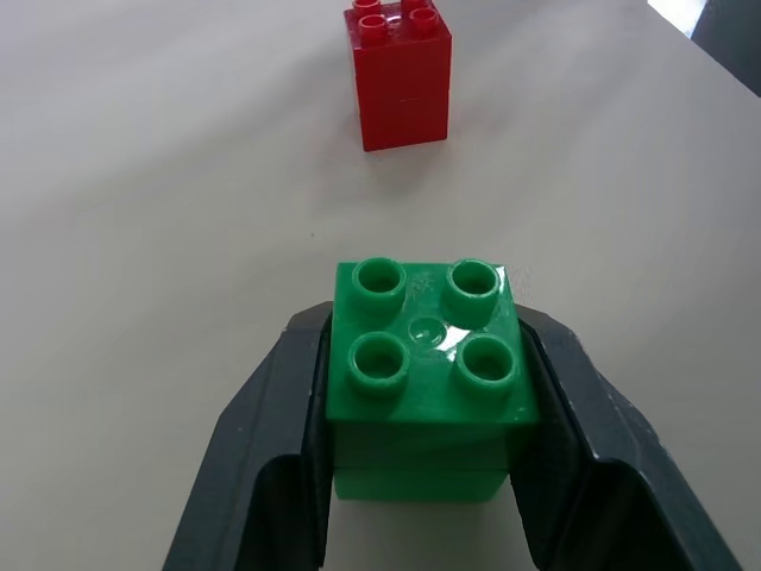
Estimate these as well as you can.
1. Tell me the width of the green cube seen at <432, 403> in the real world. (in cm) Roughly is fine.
3 cm
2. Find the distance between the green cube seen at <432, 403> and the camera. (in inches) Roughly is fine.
3 in
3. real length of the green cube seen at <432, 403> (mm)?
42 mm
